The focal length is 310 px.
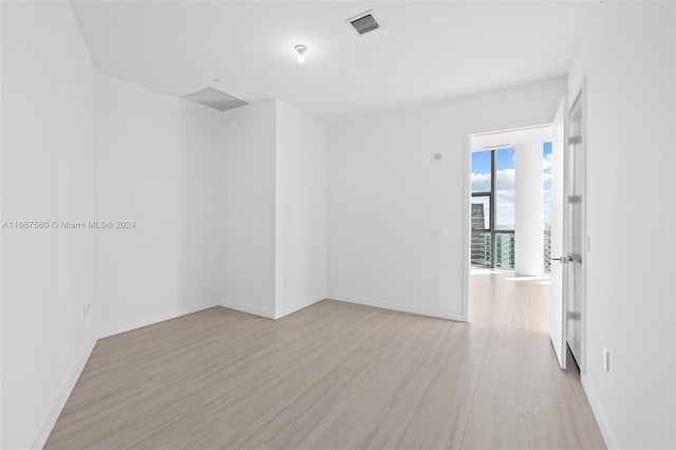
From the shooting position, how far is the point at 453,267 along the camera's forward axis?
149 inches

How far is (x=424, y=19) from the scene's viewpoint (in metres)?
2.25

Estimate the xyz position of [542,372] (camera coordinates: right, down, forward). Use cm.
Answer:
(161, 116, 246)

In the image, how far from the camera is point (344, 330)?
3.44m

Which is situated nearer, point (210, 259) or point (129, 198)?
point (129, 198)

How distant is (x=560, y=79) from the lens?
3.15 meters

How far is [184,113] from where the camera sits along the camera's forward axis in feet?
12.8

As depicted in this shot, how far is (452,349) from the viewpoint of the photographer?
2.92 metres

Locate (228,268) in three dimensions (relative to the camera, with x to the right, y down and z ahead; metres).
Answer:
(-1.50, 0.60, 4.26)

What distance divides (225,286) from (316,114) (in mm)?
2711

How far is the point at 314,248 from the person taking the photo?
180 inches

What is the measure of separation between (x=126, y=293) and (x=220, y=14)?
9.50ft

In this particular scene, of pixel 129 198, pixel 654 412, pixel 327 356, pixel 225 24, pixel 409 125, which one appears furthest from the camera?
pixel 409 125

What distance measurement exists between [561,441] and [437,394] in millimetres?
701

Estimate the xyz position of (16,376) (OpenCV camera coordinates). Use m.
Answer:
(-1.50, 0.71, 1.45)

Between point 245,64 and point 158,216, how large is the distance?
2.02 metres

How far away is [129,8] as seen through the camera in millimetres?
2135

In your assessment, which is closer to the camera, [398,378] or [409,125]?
[398,378]

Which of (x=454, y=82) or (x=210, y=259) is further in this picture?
(x=210, y=259)

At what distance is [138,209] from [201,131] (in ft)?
4.26

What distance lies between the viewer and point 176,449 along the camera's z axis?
1649mm

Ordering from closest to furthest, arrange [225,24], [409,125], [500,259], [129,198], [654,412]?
1. [654,412]
2. [225,24]
3. [129,198]
4. [409,125]
5. [500,259]

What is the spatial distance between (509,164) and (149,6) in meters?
7.70
